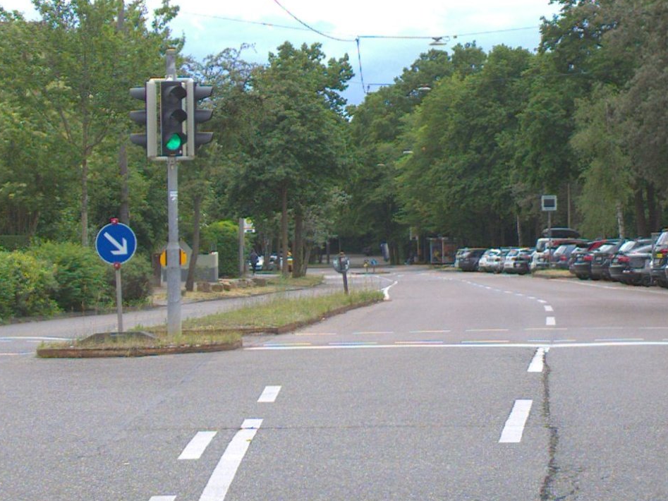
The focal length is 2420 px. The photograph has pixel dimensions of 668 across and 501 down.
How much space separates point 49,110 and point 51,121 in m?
10.5

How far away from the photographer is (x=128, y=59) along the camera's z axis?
4782 cm

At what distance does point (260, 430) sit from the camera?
14371mm

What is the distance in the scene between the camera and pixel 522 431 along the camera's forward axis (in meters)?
14.1

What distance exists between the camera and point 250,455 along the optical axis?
1295cm

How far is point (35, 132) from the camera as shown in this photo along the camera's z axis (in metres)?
57.7

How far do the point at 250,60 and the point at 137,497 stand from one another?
181ft

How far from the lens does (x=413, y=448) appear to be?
13220 millimetres

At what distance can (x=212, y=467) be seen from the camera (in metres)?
12.5

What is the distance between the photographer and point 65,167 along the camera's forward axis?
162 ft

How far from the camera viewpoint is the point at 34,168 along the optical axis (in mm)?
58013

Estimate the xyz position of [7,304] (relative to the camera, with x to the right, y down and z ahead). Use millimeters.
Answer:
(-5153, 841, 38037)

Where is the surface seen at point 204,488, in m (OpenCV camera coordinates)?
(-0.62, 1.13, 11.61)

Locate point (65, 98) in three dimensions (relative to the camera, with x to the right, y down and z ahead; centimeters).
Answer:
(-544, -307, 4889)
